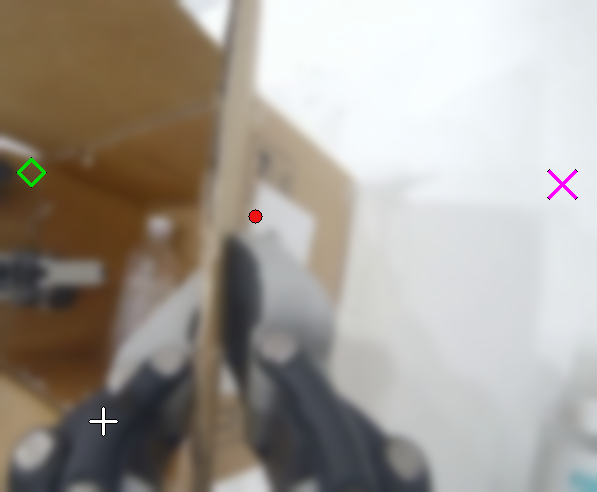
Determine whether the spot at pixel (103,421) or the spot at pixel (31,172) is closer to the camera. The spot at pixel (103,421).
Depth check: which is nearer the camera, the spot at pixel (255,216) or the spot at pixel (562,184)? The spot at pixel (255,216).
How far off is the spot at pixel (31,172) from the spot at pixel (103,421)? 410 mm.
